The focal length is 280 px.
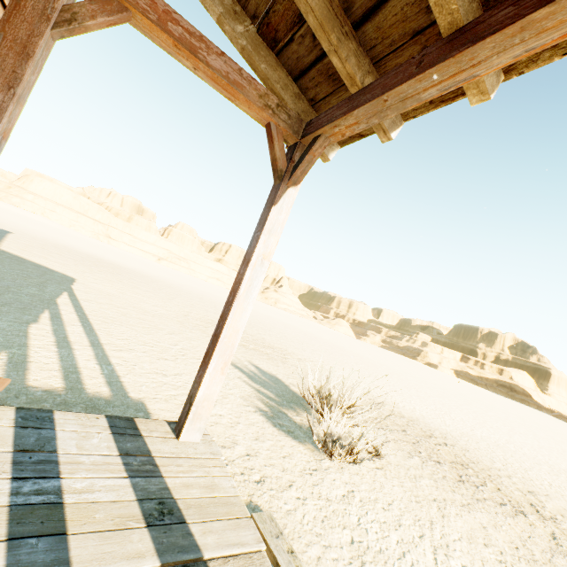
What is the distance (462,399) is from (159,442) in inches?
1033

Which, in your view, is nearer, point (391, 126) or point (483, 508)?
point (391, 126)

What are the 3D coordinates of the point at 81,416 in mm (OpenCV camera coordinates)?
(-1455, 958, 2037)

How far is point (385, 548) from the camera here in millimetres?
2541

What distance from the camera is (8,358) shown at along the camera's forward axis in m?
3.26

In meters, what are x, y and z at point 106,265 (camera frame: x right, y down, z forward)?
(-12.07, -1.24, 19.36)

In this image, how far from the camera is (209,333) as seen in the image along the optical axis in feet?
30.6

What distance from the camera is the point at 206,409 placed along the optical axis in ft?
7.48

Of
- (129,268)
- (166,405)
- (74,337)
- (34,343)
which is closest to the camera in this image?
(166,405)

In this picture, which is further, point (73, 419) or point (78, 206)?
point (78, 206)

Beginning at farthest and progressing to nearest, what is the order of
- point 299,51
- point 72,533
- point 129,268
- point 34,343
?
point 129,268, point 34,343, point 299,51, point 72,533

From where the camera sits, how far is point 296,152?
243cm

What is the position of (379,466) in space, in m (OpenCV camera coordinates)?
(1.43, 2.71, 4.20)

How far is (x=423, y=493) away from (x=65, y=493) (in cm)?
428

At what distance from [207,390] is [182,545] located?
0.99 metres

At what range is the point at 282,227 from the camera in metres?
2.44

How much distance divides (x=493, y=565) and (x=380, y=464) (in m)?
1.55

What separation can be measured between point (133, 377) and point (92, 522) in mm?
2940

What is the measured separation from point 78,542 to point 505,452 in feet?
37.3

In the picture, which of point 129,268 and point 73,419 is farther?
point 129,268

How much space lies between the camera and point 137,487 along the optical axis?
162 centimetres

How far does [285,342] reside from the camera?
14.9 m

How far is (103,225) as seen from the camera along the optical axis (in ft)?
256
